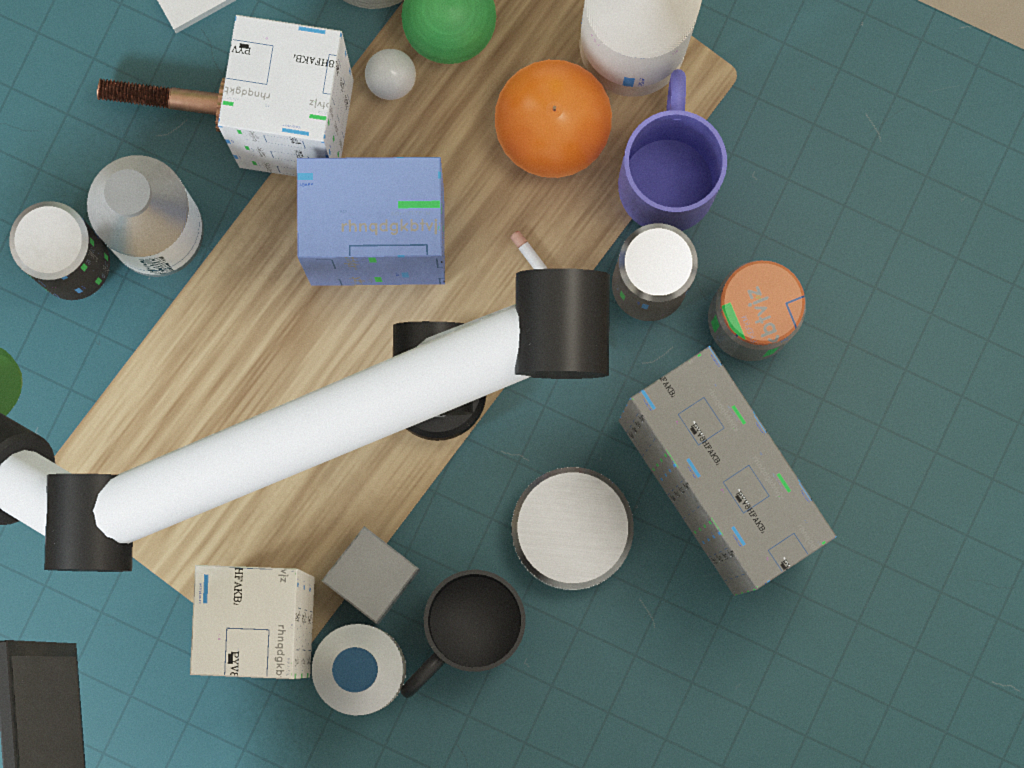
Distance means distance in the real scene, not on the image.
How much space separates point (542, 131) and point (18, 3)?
1.295ft

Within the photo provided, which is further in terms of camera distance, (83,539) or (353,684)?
(353,684)

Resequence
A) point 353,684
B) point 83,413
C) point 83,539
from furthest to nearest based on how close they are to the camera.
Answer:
point 83,413 → point 353,684 → point 83,539

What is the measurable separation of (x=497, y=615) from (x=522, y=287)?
0.524m

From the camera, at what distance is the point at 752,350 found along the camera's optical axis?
7.402 ft

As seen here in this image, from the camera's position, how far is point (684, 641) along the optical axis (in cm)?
231.9

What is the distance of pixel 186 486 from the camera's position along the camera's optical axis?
6.347 feet

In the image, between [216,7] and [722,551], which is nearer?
[722,551]

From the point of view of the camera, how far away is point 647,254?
7.242 ft

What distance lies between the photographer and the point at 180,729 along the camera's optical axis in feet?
7.586

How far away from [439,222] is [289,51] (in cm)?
14.9

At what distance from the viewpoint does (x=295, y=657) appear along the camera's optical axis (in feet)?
6.992

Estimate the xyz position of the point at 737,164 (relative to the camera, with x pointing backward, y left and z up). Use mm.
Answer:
(-2348, -161, 156)

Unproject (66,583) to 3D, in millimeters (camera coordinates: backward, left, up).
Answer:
(-2320, 313, -140)

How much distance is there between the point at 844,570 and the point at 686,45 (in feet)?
1.270

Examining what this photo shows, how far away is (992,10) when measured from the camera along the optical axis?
2.952 metres

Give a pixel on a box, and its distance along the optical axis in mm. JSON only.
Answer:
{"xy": [724, 473], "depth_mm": 2126}

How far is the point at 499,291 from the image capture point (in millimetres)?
2336
